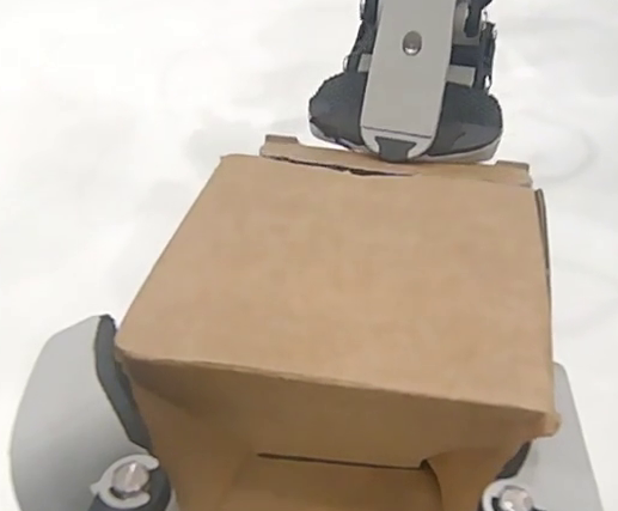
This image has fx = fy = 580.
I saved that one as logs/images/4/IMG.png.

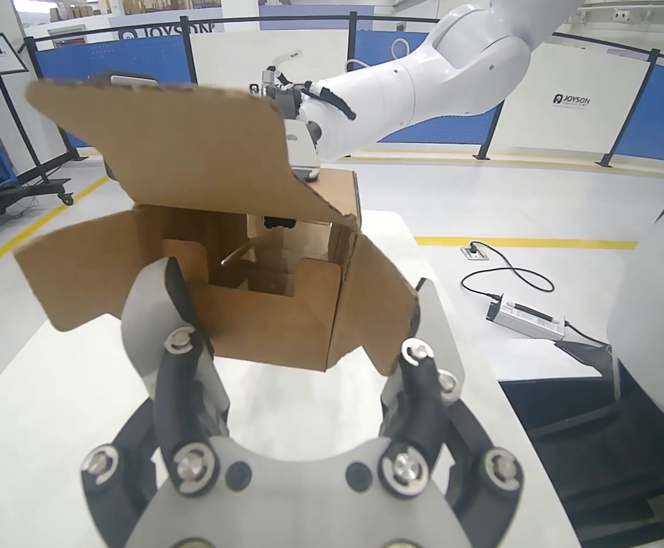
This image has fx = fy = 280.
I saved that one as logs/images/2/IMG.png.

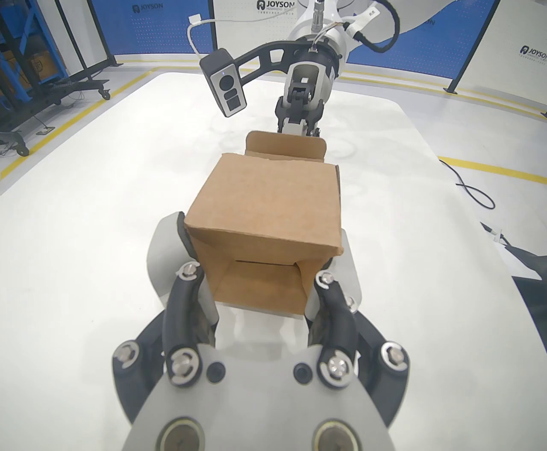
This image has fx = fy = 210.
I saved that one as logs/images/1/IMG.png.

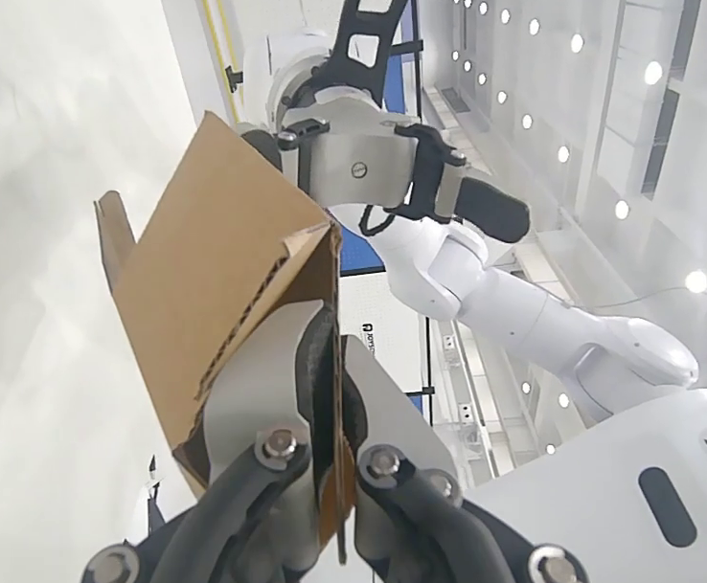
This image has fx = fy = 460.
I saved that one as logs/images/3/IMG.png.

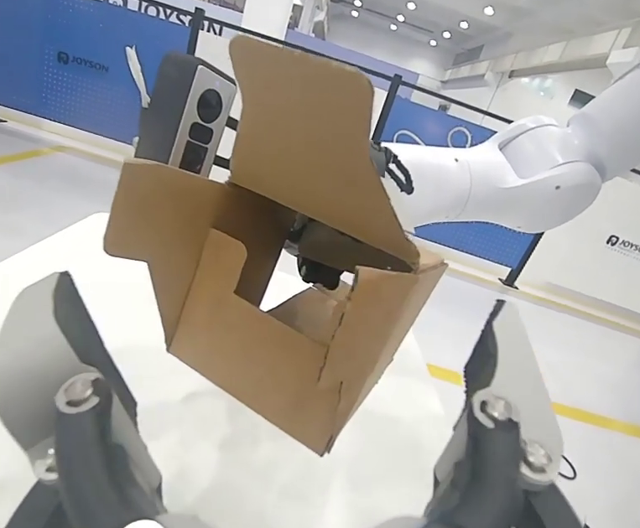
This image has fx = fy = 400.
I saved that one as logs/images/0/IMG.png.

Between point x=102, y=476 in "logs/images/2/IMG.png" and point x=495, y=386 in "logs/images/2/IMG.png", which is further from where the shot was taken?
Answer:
point x=495, y=386 in "logs/images/2/IMG.png"
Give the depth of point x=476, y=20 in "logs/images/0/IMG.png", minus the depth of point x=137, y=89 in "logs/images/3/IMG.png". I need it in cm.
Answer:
561.3
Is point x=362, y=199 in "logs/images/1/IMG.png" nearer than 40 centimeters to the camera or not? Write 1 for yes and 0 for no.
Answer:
1
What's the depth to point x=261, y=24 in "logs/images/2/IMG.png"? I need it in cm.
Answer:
235.7
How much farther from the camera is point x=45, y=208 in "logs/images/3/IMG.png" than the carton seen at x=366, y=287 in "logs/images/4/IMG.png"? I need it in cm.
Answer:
19.9
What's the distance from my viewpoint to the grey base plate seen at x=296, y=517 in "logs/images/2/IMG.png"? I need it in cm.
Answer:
4.9
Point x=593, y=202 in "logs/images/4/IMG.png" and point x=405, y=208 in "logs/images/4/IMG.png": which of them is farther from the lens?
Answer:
point x=593, y=202 in "logs/images/4/IMG.png"
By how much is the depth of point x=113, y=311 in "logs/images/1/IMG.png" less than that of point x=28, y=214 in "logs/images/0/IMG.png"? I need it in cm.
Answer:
170.4
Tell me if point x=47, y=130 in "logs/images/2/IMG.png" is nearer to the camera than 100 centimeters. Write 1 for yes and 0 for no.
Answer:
0
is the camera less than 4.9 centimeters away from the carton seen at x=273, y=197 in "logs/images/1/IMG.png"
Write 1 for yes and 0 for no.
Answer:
0
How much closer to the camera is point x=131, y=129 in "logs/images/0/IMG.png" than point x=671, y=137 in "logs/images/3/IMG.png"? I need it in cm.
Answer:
137.5
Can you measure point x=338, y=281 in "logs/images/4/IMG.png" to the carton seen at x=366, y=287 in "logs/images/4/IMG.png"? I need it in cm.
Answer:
0.6
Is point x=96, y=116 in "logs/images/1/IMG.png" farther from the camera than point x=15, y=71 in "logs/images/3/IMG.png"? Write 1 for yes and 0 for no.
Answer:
1
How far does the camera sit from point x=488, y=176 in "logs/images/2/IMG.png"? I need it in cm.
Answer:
269.2
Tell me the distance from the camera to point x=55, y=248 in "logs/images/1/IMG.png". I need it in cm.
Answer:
18.3
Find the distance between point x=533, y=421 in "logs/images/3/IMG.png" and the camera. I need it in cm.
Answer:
544.8
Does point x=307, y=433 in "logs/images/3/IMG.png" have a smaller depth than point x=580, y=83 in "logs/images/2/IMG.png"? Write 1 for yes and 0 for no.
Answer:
1
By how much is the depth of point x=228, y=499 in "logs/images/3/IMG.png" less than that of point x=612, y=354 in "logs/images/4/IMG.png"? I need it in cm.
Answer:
13.9
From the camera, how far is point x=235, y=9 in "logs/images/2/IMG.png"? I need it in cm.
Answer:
324.8
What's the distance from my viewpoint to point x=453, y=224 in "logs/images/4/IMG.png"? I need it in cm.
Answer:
13.3
